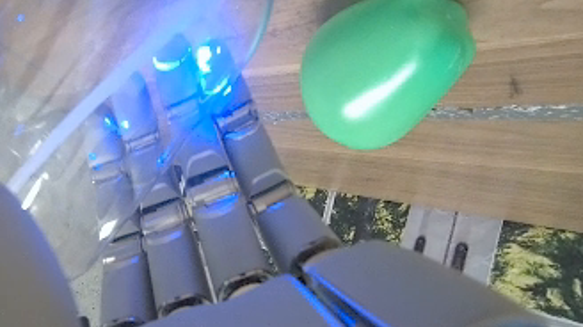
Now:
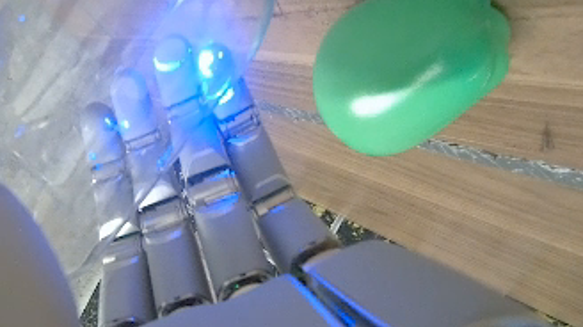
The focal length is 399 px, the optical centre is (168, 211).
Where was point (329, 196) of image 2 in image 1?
[318, 176]
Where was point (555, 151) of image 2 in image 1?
[524, 95]
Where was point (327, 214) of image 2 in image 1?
[319, 193]
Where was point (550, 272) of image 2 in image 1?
[540, 192]
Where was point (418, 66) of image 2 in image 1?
[395, 64]
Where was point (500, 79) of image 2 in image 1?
[470, 58]
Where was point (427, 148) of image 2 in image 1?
hidden
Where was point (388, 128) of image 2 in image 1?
[378, 125]
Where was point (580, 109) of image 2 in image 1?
[538, 58]
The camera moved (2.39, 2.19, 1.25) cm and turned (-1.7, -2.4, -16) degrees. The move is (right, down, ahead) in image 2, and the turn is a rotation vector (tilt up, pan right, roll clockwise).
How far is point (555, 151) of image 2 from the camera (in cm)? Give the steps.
In image 1: (524, 95)
Lens distortion: small, but non-square pixels can throw off triangulation
Depth by eye ≈ 21.7 cm
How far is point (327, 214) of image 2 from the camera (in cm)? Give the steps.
In image 1: (319, 193)
Lens distortion: small
Corrected for the turn = (319, 193) rotated by (1.7, 2.4, 16) degrees = (339, 226)
Disparity in x = 339 − 327 = 12 px
Pixels from centre = 339 − 168 = 171 px
Depth = (focal length × move right − pixels from centre × move ahead) ÷ disparity = (399 × 2.39 − 171 × 1.25) ÷ 12 = (953.61 − 213.75) ÷ 12 = 739.86 ÷ 12 = 61.7 cm
